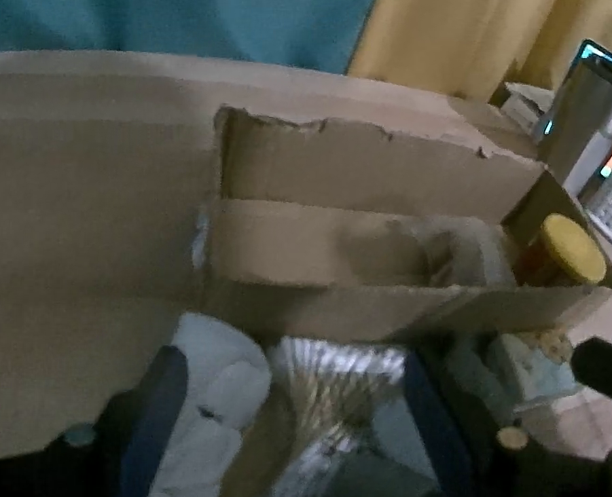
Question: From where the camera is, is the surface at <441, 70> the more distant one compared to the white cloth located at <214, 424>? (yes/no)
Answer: Yes

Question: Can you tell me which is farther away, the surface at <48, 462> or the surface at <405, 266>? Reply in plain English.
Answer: The surface at <405, 266> is deeper.

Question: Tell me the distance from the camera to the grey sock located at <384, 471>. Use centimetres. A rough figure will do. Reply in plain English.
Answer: Maybe 14 cm.

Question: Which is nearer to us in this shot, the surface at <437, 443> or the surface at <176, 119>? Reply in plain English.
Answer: Should be the surface at <437, 443>.

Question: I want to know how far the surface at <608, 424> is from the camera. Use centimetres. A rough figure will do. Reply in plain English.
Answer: Its depth is about 22 cm.

